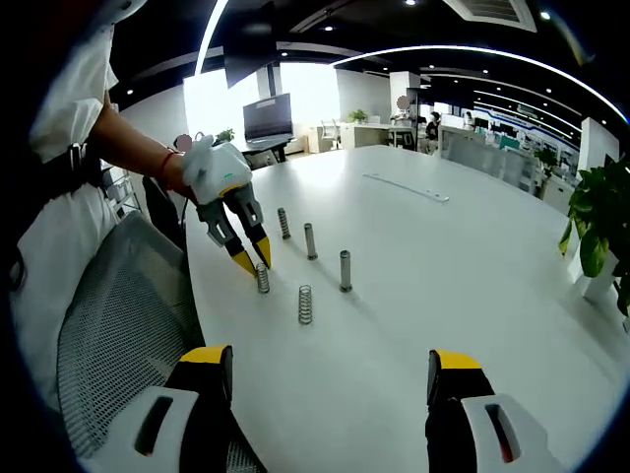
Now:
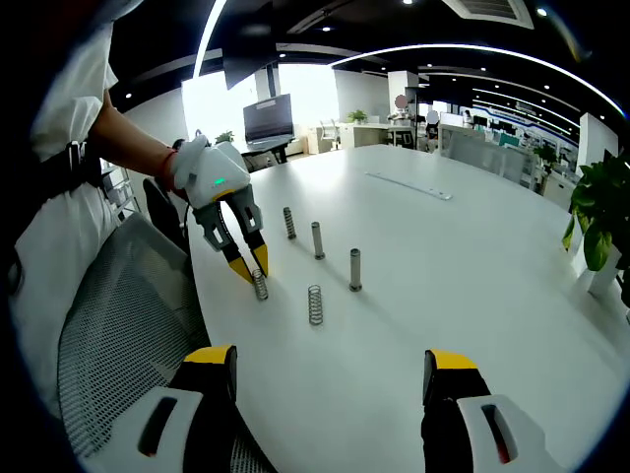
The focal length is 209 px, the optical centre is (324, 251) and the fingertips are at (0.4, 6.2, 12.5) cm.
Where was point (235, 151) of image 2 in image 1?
[236, 149]
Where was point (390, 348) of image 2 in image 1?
[379, 349]
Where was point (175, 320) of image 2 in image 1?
[172, 316]
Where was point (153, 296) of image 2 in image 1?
[150, 292]
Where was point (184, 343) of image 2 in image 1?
[180, 339]
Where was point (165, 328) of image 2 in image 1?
[162, 324]
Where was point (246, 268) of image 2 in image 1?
[250, 262]
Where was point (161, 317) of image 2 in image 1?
[158, 313]
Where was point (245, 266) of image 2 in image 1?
[249, 260]
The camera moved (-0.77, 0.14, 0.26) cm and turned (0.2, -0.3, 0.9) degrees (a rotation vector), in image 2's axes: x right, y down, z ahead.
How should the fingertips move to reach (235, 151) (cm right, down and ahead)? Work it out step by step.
In image 1: (236, 149)
Lens distortion: too large to triangulate
Estimated depth ≈ 20.7 cm
Right of the camera ≈ -10.3 cm
Down from the camera ≈ -11.7 cm
From the fingertips = (right, down, depth) − fingertips = (-10.3, -11.7, 20.7) − (0.4, 6.2, 12.5) = (-10.7, -17.9, 8.2) cm
Between the fingers? no
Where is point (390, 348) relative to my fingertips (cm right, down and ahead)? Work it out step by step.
In image 1: (379, 349)
Lens distortion: too large to triangulate
Estimated depth ≈ 19.2 cm
Right of the camera ≈ 6.8 cm
Down from the camera ≈ 9.9 cm
From the fingertips = (right, down, depth) − fingertips = (6.8, 9.9, 19.2) − (0.4, 6.2, 12.5) = (6.4, 3.7, 6.7) cm
Between the fingers? no
